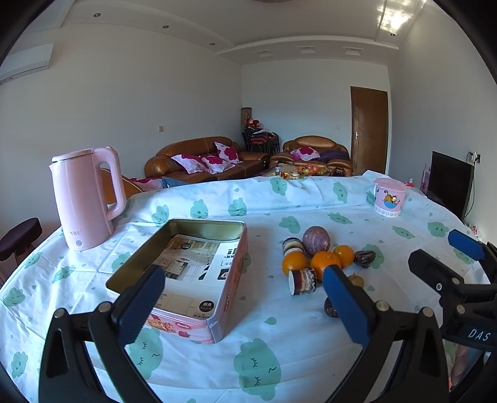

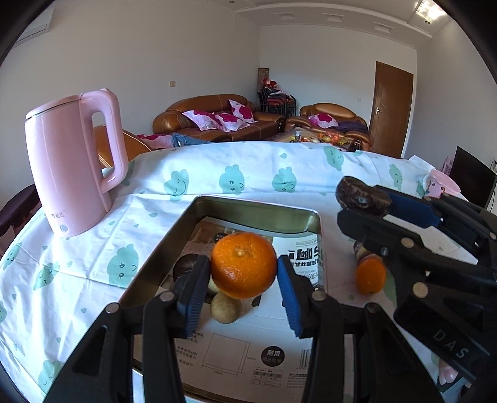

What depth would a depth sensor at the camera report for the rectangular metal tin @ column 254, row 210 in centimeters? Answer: 22.6 cm.
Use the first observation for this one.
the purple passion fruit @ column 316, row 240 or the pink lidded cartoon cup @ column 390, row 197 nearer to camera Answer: The purple passion fruit.
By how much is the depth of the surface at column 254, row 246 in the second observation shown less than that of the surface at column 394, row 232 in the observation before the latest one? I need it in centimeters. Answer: 21.2 cm.
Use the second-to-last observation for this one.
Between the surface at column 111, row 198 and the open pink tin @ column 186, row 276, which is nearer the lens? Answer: The open pink tin @ column 186, row 276.
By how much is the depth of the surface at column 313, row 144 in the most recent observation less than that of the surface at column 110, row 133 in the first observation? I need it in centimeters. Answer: 137.2 cm.
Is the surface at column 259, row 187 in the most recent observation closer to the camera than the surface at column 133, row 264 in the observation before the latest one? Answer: Nope.
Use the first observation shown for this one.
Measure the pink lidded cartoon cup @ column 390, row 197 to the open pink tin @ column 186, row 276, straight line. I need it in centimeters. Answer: 48.7 cm.
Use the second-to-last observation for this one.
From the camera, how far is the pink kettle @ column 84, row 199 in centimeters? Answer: 30.0 cm.
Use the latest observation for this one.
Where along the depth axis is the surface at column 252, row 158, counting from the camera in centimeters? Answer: 32.8 cm.
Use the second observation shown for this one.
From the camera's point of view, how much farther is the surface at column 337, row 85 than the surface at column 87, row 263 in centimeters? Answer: 274.3 cm.
